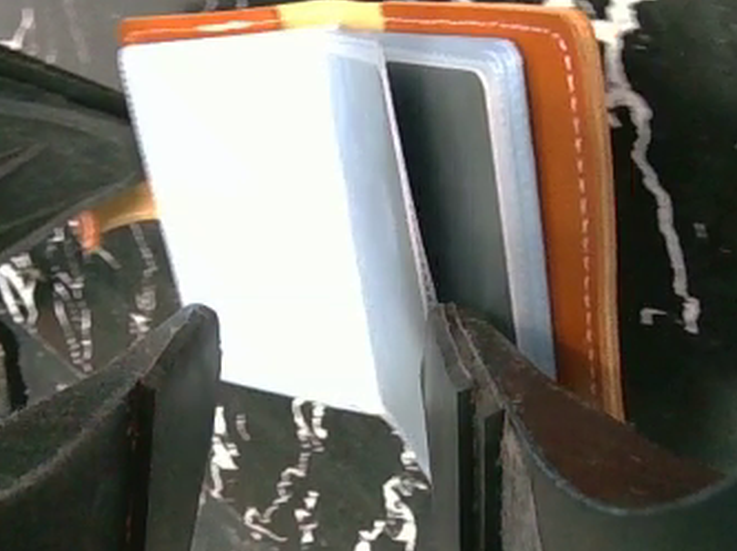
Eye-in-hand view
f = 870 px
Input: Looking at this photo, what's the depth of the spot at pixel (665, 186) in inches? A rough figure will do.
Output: 6 inches
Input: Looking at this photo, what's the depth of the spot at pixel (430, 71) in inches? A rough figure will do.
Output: 5 inches
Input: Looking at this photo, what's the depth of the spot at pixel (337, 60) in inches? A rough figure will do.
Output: 6 inches
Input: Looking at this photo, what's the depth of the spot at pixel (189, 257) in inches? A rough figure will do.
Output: 7 inches
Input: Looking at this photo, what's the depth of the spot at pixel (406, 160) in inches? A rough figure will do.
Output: 6 inches
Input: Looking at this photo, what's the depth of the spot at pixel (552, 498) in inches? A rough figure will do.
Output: 3 inches
